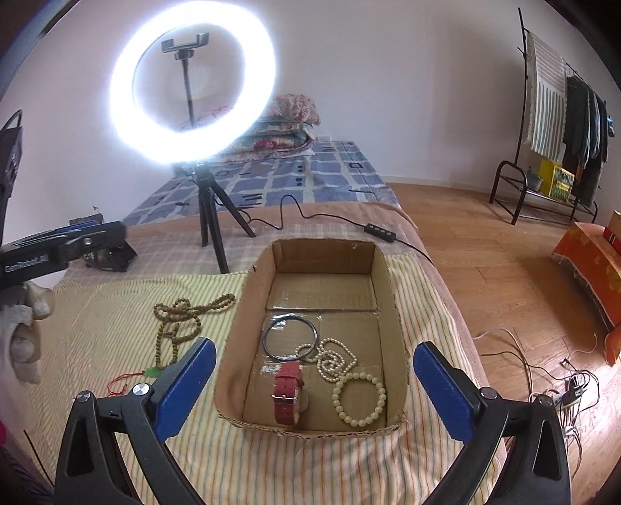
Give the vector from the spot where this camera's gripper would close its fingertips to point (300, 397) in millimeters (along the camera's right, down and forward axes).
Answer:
(-13, 90, 85)

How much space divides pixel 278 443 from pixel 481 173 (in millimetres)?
2137

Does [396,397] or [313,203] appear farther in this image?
[313,203]

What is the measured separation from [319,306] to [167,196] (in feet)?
2.851

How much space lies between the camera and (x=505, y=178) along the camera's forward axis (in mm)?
1191

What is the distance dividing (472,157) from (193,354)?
206.4 centimetres

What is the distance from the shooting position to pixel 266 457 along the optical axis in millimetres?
184

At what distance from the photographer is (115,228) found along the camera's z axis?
0.133 metres

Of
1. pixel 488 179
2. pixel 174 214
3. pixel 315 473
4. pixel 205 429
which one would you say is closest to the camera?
pixel 315 473

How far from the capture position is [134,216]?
0.707m

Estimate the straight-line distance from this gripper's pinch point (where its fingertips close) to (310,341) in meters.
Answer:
0.168

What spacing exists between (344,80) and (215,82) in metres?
0.838

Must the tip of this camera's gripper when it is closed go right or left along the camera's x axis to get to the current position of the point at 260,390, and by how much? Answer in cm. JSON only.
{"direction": "left", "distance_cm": 5.9}

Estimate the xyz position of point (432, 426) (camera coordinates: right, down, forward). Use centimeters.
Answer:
(13.1, 17.1, 19.6)

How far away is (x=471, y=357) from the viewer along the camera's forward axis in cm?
26.2

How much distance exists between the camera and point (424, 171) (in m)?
1.554

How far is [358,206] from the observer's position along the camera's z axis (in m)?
0.585

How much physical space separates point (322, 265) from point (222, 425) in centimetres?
27.0

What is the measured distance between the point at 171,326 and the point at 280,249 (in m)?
0.213

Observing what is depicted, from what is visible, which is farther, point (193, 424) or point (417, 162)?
point (417, 162)

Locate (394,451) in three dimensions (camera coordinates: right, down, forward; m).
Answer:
(0.085, 0.187, 0.183)

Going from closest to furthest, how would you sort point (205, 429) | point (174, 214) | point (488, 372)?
point (205, 429), point (488, 372), point (174, 214)

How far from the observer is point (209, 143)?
304 mm

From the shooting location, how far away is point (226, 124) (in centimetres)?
28.7

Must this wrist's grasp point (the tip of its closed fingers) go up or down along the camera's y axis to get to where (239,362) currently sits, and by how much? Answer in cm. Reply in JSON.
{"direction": "down", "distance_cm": 6.4}

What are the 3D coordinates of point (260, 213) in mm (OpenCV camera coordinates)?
(-130, -143, 578)
